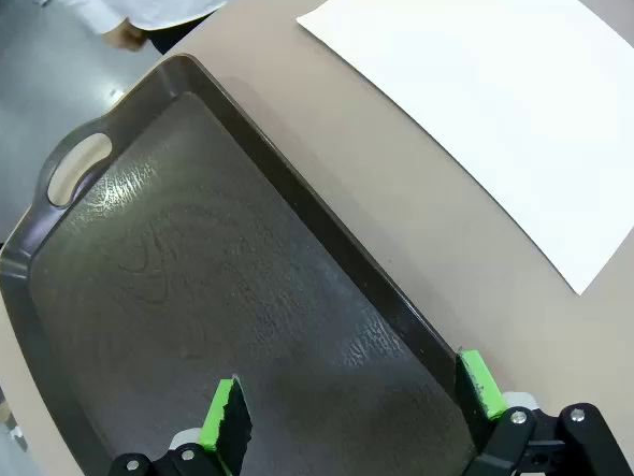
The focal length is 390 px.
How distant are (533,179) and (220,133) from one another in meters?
0.227

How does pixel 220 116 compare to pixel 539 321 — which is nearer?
pixel 539 321

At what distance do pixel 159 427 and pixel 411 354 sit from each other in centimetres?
19.4

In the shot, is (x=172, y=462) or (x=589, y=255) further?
(x=589, y=255)

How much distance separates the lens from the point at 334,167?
261 millimetres

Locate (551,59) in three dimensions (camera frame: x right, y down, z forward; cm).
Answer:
(18.3, -14.3, 24.3)

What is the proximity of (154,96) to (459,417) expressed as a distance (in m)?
0.337

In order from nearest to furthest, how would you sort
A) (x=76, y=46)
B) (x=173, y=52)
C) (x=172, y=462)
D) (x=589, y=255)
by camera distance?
(x=172, y=462)
(x=589, y=255)
(x=173, y=52)
(x=76, y=46)

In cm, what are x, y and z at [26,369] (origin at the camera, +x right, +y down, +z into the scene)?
(-28.7, 12.5, 28.9)

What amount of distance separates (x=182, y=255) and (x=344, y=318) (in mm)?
125

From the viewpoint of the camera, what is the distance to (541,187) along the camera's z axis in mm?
232

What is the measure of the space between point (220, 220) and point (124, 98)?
0.485 feet

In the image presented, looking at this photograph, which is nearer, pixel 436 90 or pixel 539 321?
pixel 539 321

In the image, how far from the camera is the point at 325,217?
0.793 feet

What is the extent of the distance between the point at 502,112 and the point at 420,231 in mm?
107

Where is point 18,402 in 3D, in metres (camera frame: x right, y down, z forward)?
(-0.309, 0.164, 0.287)

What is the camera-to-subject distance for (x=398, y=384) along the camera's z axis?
22.9 centimetres

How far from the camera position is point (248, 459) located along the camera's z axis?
23.8 centimetres

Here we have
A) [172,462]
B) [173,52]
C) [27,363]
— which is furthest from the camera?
[173,52]

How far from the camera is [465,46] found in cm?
25.7

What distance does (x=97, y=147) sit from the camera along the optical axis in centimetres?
30.3

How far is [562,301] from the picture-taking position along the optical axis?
218 mm

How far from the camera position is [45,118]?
148.8cm
